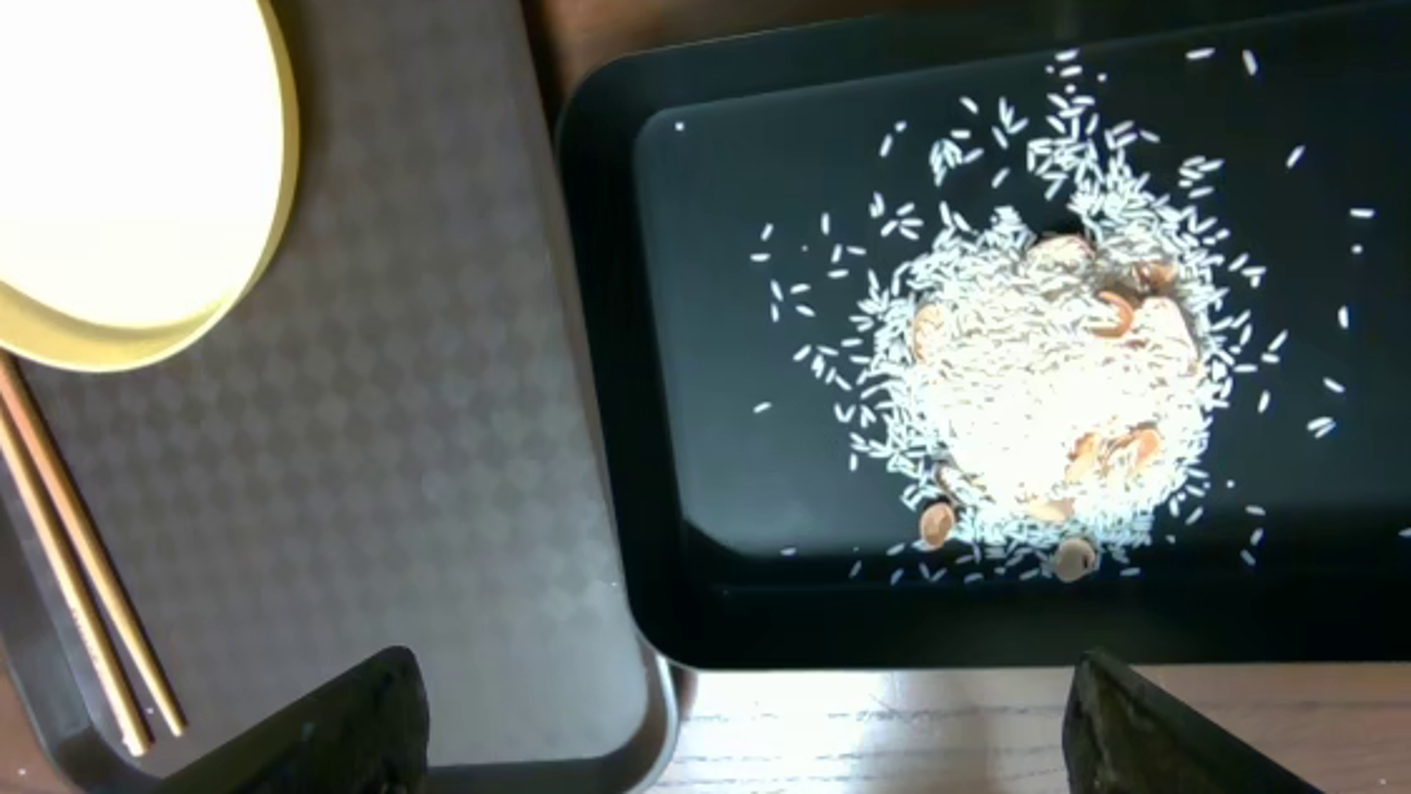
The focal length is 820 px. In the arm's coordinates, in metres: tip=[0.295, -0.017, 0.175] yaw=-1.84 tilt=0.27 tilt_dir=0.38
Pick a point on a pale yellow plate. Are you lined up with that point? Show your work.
Pale yellow plate: pixel (116, 76)
Where the gripper would land: (829, 414)
Error right in the picture ≈ -0.250 m
Error up in the picture ≈ 0.110 m
Picture right, in the arm's axes = (cos(yaw), sin(yaw)) = (cos(-1.84), sin(-1.84)) = (-0.266, -0.964)
Picture up, in the arm's axes = (-sin(yaw), cos(yaw)) = (0.964, -0.266)
Move = error right * picture right + error up * picture up = -0.250 * (-0.266, -0.964) + 0.110 * (0.964, -0.266) = (0.173, 0.212) m
Goal = tip + move = (0.295, -0.017) + (0.173, 0.212) = (0.468, 0.195) m
Length of the move = sqrt(0.173^2 + 0.212^2) = 0.274 m
Lined up (within 0.02 m)? 0.274 >= 0.02, so no
